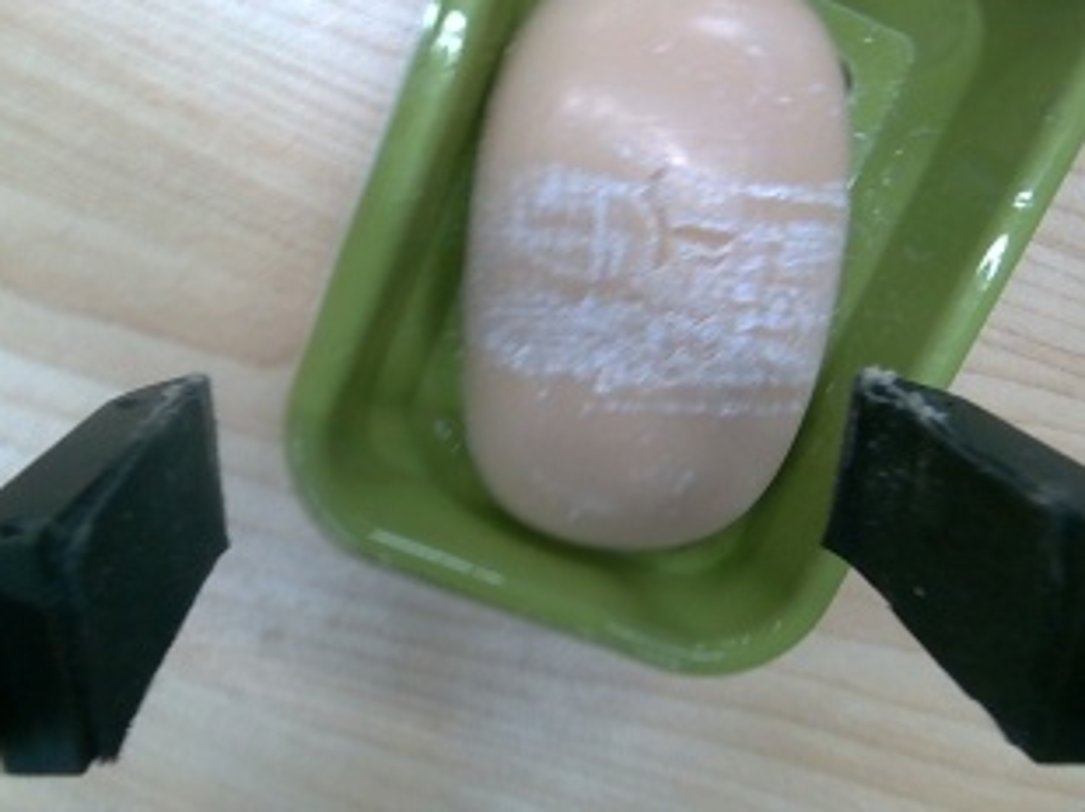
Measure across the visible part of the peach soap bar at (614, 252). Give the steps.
True span ≈ 5.3 cm
Endpoints: (471, 238), (836, 276)
Apparent span = sqrt((836 - 471)^2 + (276 - 238)^2) = 367 px
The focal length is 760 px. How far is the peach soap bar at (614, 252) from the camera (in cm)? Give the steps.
Distance = focal length * true span / apparent span = 760 * 5.3 / 367 = 11.0 cm
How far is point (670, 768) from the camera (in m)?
0.17
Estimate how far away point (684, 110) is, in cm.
10.4
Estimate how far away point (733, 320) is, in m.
0.11
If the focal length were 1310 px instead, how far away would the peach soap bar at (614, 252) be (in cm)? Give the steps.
Distance = focal length * true span / apparent span = 1310 * 5.3 / 367 = 18.9 cm
